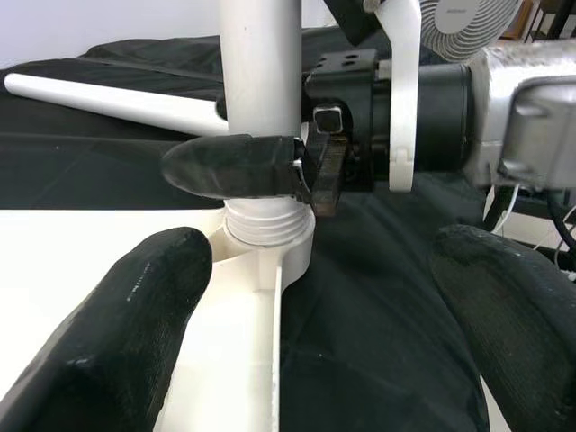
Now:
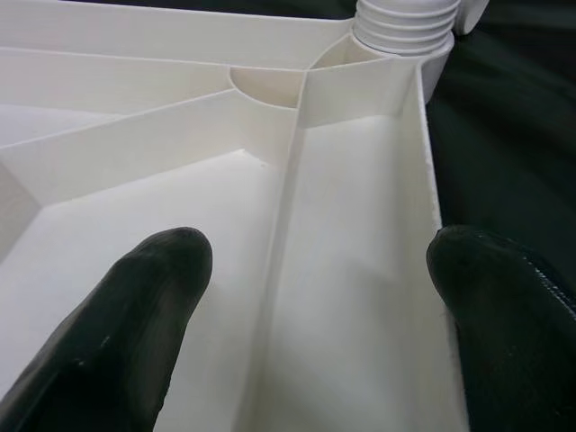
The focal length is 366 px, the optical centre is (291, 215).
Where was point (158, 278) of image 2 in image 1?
on the gripper
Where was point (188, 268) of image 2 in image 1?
on the gripper
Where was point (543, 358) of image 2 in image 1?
on the gripper
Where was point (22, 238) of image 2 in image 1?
out of view
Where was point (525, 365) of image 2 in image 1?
on the gripper
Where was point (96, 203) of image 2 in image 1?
out of view
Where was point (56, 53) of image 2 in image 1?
out of view
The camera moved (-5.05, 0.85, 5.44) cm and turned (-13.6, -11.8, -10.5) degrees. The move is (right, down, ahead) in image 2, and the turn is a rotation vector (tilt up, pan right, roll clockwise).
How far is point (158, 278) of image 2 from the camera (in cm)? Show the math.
In image 1: it moves with the camera, so can't triangulate
Estimated depth ≈ 7.1 cm
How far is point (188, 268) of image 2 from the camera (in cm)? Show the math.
In image 1: it moves with the camera, so can't triangulate
Estimated depth ≈ 8.4 cm
